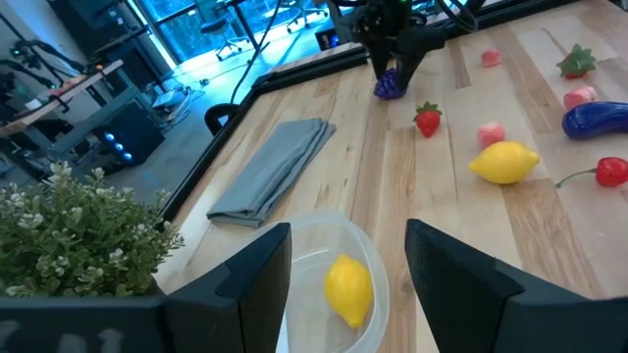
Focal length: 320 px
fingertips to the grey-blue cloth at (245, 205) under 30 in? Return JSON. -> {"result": true}
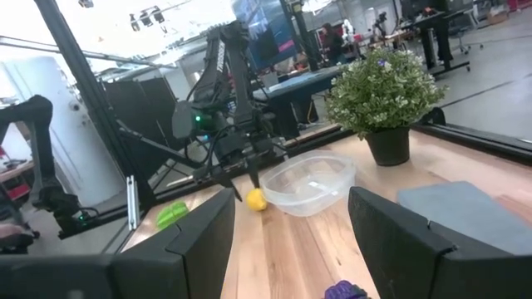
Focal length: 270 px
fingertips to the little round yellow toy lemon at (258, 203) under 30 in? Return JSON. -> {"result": true}
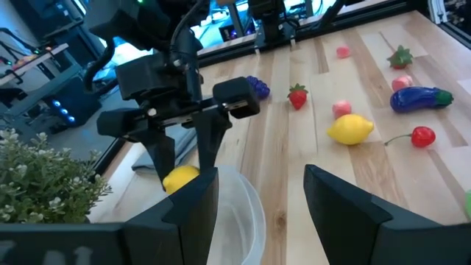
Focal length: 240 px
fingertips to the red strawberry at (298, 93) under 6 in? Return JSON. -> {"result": false}
